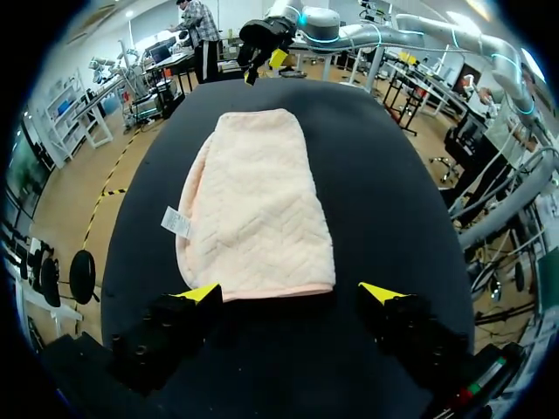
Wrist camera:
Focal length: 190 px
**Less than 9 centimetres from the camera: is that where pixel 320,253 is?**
no

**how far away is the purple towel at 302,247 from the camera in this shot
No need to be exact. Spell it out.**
can't see any purple towel

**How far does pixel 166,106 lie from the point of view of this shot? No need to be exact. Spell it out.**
one hundred forty-five centimetres

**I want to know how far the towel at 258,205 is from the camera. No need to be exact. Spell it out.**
twenty-two centimetres

